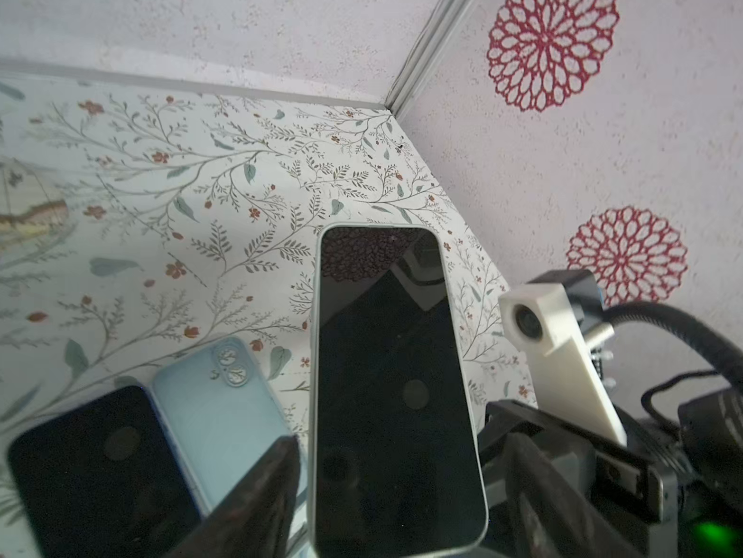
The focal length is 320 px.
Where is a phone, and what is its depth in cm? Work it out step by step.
Pixel: (393, 392)
Opposite edges: (312, 391), (465, 391)
Size in pixels = 465 - 312 = 153 px
Real size: about 7.0 cm
Distance from the camera = focal length * real size / size in pixels = 320 * 7.0 / 153 = 14.6 cm
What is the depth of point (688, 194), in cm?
47.7
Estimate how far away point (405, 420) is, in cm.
14.2
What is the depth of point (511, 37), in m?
0.571
